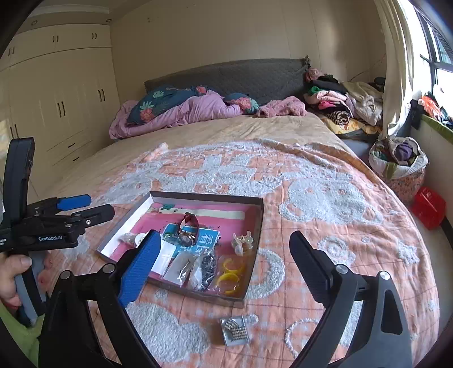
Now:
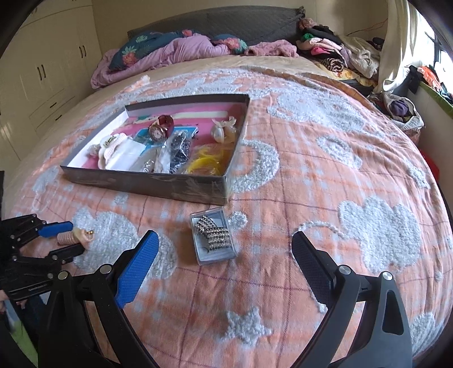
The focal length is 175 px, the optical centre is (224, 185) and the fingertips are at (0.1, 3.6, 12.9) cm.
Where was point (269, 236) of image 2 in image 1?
[272, 330]
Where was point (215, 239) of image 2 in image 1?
[237, 334]
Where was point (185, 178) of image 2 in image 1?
[215, 297]
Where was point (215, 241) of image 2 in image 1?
[237, 335]
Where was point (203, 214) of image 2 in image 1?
[229, 318]
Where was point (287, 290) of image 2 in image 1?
[280, 360]
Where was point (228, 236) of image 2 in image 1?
[245, 331]
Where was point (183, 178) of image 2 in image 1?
[214, 297]
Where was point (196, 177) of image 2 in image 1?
[223, 297]
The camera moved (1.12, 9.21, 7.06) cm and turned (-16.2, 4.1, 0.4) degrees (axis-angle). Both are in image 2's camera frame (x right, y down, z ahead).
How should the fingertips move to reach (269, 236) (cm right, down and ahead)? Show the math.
Match in image 1: (272, 330)
Lens distortion: too large to triangulate
Depth ≈ 14.5 cm
Right of the camera ≈ 3.9 cm
Down from the camera ≈ 4.5 cm
From the fingertips = (right, down, depth) - fingertips = (3.9, 4.5, 14.5) - (0.1, 3.6, 12.9) = (3.8, 0.9, 1.6) cm
Would the fingertips close on that exact spot? maybe
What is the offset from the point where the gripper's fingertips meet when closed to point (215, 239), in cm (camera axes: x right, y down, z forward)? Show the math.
Match in image 1: (237, 334)
Lens distortion: too large to triangulate
Depth ≈ 13.5 cm
Right of the camera ≈ -0.8 cm
Down from the camera ≈ 4.3 cm
From the fingertips = (right, down, depth) - fingertips = (-0.8, 4.3, 13.5) - (0.1, 3.6, 12.9) = (-0.9, 0.7, 0.6) cm
Would the fingertips close on that exact spot? yes
